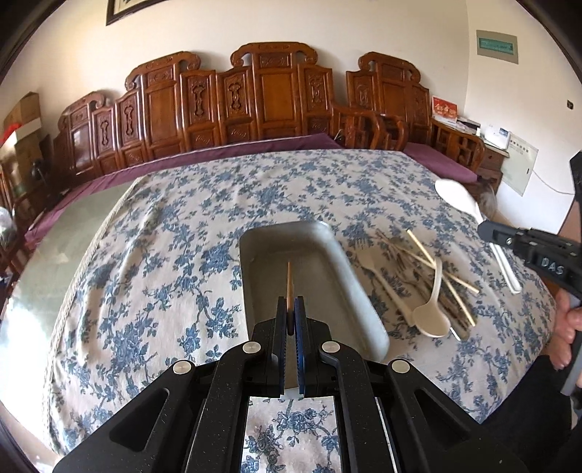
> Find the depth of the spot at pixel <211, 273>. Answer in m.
0.306 m.
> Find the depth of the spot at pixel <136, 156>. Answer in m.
1.080 m.
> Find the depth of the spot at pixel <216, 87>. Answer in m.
1.000 m.
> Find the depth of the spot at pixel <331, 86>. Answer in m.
1.094 m.
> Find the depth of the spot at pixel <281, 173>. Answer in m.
0.555 m.
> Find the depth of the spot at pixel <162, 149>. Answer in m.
1.103 m.
